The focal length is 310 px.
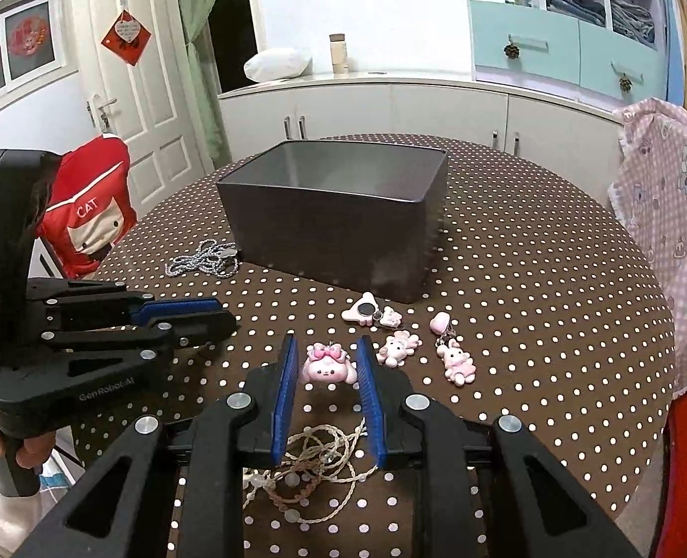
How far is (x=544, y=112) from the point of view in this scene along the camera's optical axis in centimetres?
65.7

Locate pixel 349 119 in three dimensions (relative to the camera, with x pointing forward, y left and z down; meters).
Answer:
(0.954, -0.028, -0.546)

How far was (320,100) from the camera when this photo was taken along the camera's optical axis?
948 millimetres

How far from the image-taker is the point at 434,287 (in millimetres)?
191

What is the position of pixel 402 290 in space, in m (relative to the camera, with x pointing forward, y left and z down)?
(0.178, -0.034, 0.007)

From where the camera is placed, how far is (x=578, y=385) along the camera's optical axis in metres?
0.123

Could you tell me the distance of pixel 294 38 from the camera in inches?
47.44

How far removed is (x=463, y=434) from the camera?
0.223 ft

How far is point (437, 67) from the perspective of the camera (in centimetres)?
106.5

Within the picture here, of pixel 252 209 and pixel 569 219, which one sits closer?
pixel 252 209

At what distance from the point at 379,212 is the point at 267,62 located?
1.430 meters

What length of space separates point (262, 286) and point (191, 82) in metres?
2.323

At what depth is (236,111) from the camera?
3.621 feet

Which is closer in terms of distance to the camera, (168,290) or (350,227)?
(350,227)

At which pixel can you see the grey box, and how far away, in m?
[342, 213], 0.161 m

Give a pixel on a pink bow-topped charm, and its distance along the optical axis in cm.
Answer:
(328,368), 11.7 cm

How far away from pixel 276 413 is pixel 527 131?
0.984 metres

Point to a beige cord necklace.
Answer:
(312, 466)

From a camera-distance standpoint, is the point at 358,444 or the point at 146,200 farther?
the point at 146,200

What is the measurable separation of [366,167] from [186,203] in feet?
0.802
